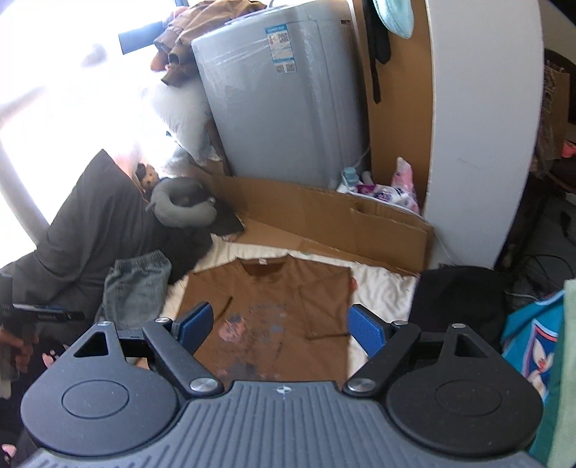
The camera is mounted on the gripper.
closer one (pixel <435, 213>, pixel <165, 159>)	pixel <435, 213>
3D dist pixel <296, 161> to pixel <435, 213> (centimetres)	46.1
distance from camera to pixel <149, 207> (centimetres)	95.8
pixel <127, 148> z-depth (centimetres)	92.6
